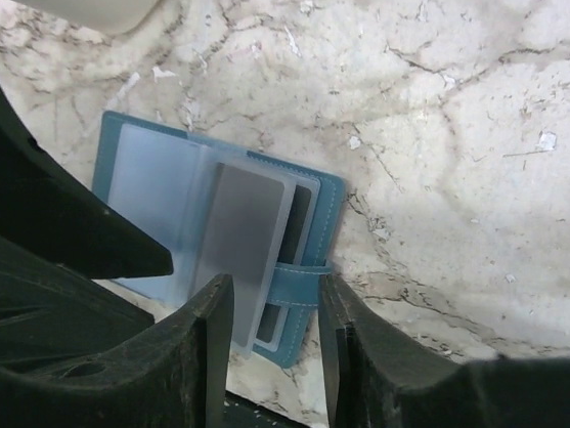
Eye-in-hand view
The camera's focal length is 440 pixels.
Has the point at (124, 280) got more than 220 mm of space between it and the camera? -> yes
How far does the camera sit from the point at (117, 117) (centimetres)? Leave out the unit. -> 26.7
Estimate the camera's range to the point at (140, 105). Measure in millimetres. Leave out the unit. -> 278
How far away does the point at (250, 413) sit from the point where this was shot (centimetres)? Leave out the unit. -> 25.2
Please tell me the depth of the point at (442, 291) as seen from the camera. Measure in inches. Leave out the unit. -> 7.8
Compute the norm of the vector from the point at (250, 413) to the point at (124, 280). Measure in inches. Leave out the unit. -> 4.6
